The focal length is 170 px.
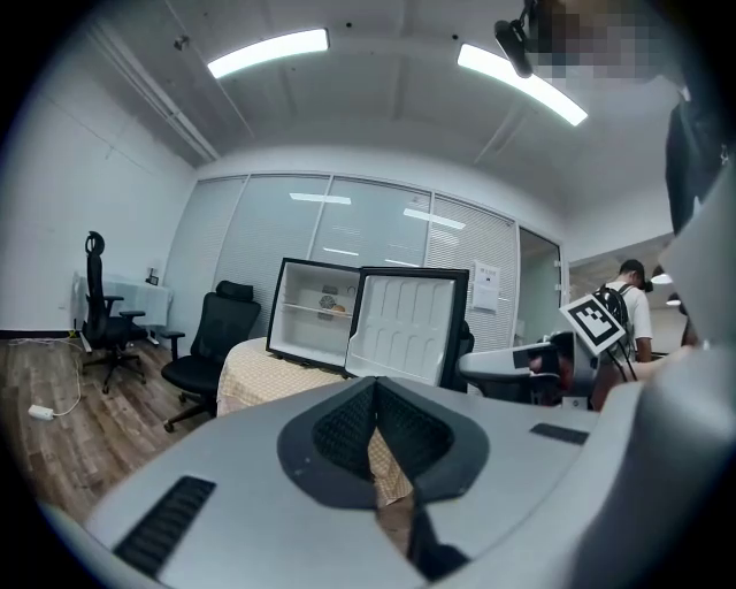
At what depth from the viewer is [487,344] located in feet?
5.003

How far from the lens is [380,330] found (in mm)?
639

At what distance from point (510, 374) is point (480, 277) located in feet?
5.801

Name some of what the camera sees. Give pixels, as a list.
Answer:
- person (631, 303)

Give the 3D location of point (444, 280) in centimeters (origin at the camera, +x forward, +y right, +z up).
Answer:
(53.9, 24.0, 4.6)

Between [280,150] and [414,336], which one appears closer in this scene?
[414,336]

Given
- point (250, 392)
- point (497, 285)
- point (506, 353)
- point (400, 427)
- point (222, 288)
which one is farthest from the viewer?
point (497, 285)

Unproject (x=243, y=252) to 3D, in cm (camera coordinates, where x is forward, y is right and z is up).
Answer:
(155.4, -133.3, 43.7)

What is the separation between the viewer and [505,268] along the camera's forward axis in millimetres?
1621

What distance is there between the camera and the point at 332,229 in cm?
160.4

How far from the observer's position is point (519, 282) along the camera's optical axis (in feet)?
5.224

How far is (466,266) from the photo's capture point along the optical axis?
160.6 cm

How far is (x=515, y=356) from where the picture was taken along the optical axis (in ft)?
0.468

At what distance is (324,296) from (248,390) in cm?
61.8

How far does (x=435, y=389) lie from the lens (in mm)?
86

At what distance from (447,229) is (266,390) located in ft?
6.225

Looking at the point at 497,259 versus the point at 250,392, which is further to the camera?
the point at 497,259

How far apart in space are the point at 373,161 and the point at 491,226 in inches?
60.23
